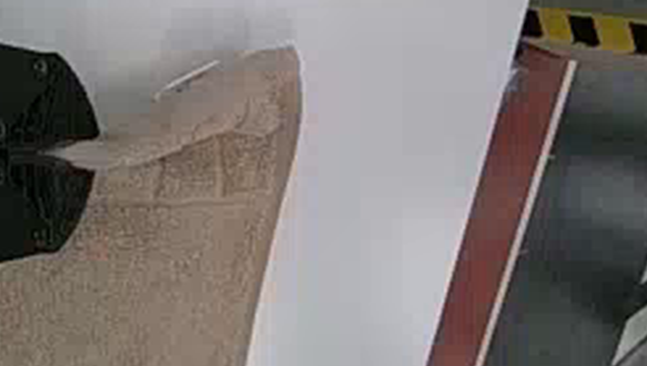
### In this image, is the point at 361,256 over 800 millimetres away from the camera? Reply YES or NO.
NO.

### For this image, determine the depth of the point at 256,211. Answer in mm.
257 millimetres.

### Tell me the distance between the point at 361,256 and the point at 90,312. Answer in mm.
187 millimetres.

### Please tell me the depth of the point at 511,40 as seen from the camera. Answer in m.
0.419 metres.

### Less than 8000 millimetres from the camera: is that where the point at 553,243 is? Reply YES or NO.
YES.

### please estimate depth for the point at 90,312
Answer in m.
0.218 metres.

